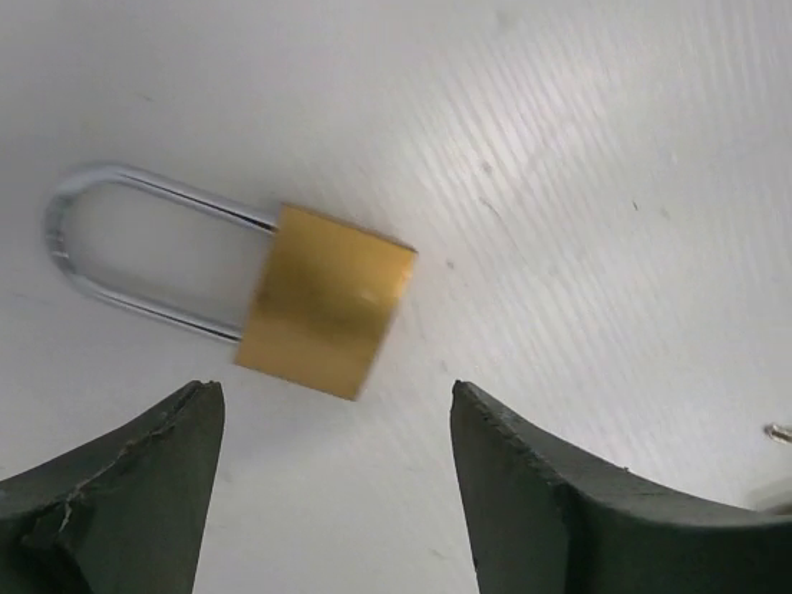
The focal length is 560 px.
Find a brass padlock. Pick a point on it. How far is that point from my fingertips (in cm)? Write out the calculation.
Where the fingertips would meet: at (333, 393), depth ≈ 14.9 cm
Brass padlock: at (335, 277), depth ≈ 17.8 cm
Ahead = object depth - fingertip depth = 17.8 - 14.9 = 2.9 cm
Right of the fingertips ≈ 0.0 cm
Down from the fingertips ≈ -3.3 cm
Total distance = √(ahead² + right² + down²) = √(2.9² + 0.0² + (-3.3)²) = 4.4 cm
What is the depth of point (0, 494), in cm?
7.4
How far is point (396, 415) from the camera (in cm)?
21.2
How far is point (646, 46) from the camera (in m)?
0.172
